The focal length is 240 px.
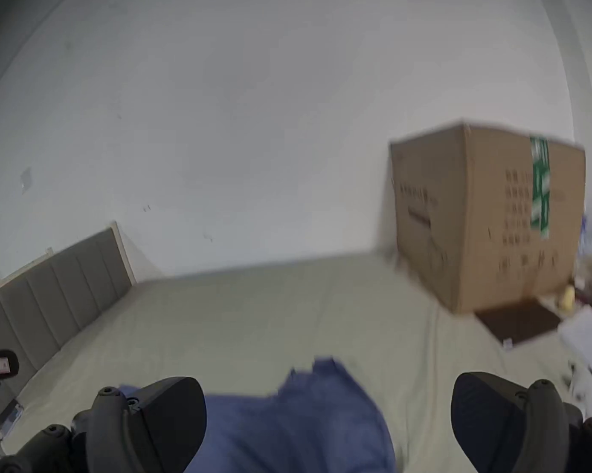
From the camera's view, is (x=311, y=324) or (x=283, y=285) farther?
(x=283, y=285)

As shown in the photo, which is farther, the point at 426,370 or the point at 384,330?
the point at 384,330

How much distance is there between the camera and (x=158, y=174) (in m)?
1.123

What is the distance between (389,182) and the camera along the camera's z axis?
3.479 feet

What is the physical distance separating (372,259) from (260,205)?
0.569m

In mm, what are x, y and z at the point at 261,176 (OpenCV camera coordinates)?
(-162, -276, 1100)

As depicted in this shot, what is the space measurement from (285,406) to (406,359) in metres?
0.278

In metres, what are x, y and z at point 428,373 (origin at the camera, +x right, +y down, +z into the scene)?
(0.265, 0.275, 0.387)

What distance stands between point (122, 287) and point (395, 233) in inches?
59.66

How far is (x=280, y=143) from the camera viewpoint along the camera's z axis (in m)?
1.053

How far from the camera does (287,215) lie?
44.89 inches

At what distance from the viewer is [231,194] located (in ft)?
3.708

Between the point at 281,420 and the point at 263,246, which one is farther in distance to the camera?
the point at 263,246

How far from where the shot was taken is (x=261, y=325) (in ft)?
2.213

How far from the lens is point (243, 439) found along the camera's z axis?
31.4cm

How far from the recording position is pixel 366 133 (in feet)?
3.313

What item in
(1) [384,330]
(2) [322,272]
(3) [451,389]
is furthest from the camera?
(2) [322,272]

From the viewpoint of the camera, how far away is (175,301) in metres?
0.923

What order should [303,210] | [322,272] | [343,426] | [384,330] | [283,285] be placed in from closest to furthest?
1. [343,426]
2. [384,330]
3. [283,285]
4. [322,272]
5. [303,210]

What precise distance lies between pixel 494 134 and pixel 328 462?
2.418ft

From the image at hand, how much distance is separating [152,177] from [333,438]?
52.16 inches

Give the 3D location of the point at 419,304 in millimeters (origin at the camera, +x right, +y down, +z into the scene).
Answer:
(362, 196, 630)

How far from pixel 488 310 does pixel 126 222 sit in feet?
5.583
